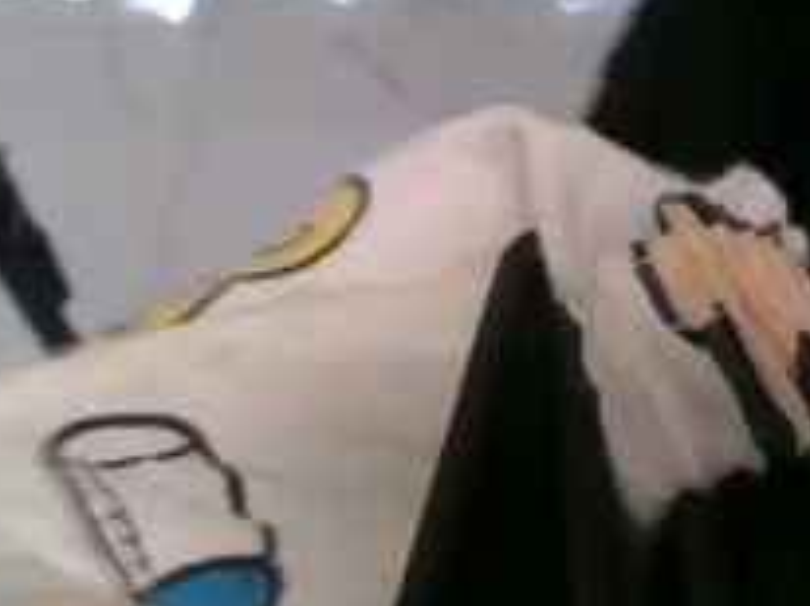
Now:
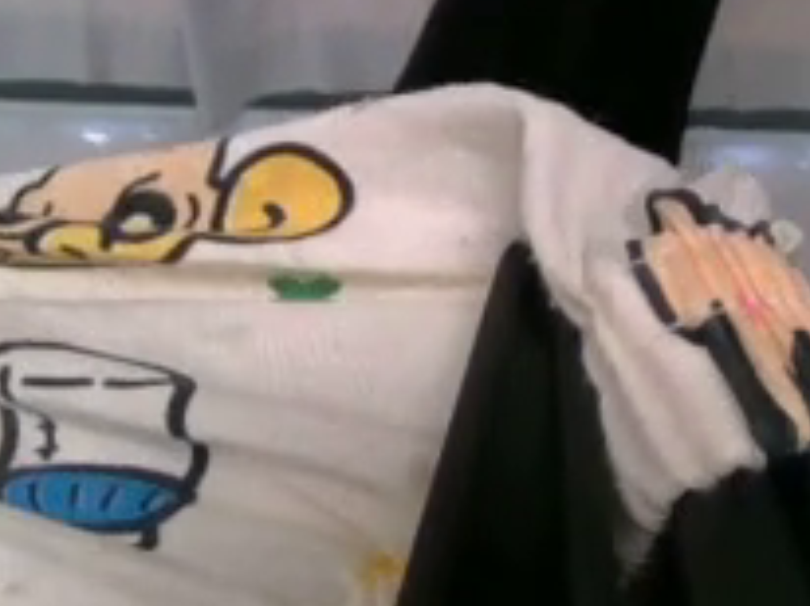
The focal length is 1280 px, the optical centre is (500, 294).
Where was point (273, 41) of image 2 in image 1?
out of view
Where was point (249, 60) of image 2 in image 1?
out of view
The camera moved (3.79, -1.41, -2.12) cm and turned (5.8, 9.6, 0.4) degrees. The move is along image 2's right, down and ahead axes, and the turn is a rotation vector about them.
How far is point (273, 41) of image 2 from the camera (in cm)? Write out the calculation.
In image 1: out of view, so can't triangulate
Depth by eye: about 161.5 cm
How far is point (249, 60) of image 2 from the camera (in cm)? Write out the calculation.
In image 1: out of view, so can't triangulate
Depth by eye: about 160.9 cm
